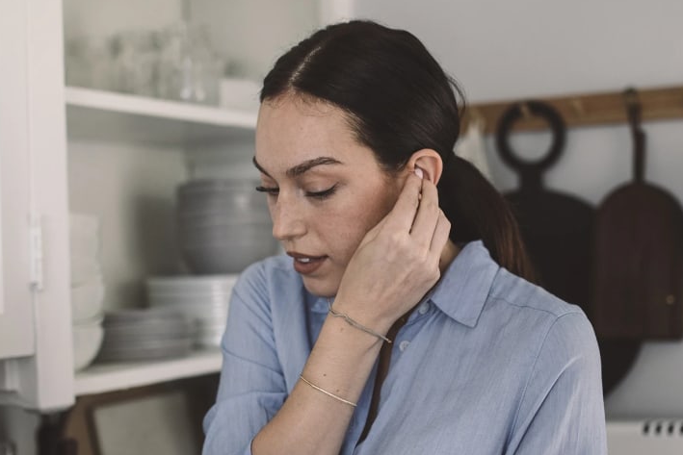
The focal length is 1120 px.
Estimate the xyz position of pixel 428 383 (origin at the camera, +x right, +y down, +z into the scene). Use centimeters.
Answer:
(9, 17, 122)

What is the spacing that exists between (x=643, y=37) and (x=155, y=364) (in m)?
1.09

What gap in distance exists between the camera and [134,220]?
6.95ft

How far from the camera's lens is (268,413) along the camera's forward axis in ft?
4.23

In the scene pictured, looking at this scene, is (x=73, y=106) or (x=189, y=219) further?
(x=189, y=219)

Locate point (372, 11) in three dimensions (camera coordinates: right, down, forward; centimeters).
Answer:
(7, -46, 241)

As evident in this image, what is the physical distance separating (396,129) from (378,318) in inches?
8.3

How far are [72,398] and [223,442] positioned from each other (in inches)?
15.1

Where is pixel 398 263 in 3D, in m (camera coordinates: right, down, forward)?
(0.06, 0.04, 1.19)

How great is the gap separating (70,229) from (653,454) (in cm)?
108

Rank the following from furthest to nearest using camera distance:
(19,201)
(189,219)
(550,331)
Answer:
1. (189,219)
2. (19,201)
3. (550,331)

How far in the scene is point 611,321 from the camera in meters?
2.07

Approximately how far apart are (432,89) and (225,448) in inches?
18.3

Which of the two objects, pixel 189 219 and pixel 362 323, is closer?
pixel 362 323

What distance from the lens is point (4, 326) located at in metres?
1.44

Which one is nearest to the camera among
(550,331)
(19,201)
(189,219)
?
(550,331)

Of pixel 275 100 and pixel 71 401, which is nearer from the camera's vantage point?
pixel 275 100

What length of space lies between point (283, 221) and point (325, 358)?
0.16 meters

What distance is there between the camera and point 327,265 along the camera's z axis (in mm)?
1275

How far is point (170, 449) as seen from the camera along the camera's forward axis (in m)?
2.09

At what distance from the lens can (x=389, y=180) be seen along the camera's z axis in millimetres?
1249

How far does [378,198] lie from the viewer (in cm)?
125

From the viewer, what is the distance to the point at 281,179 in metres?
1.24
